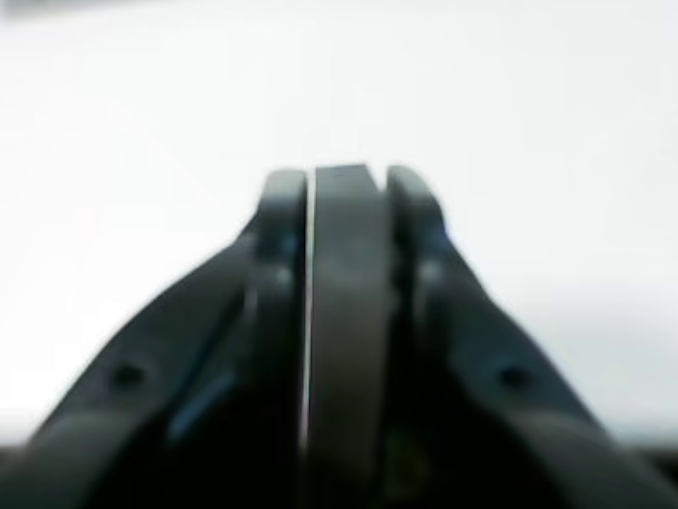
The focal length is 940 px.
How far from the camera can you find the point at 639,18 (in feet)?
0.606

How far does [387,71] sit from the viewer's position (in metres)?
0.187

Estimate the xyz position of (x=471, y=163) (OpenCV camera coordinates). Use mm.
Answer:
(25, -17, 177)

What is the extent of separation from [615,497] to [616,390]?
3.44 inches

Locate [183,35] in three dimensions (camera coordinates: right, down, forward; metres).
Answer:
(-0.032, -0.045, 0.197)

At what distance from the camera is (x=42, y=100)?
195mm

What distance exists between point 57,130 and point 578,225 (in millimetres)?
105

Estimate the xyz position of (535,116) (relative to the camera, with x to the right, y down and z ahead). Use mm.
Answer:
(37, -26, 179)

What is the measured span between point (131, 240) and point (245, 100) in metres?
0.036

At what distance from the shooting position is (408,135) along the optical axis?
7.13 inches

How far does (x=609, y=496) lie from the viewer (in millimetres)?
72

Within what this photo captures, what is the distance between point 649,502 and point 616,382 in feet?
0.288

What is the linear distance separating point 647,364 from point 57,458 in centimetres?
11.1

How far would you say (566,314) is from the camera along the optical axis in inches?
6.41

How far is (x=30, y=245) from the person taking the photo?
18.2 centimetres

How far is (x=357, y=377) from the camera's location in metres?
0.097

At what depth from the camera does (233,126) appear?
0.187 metres
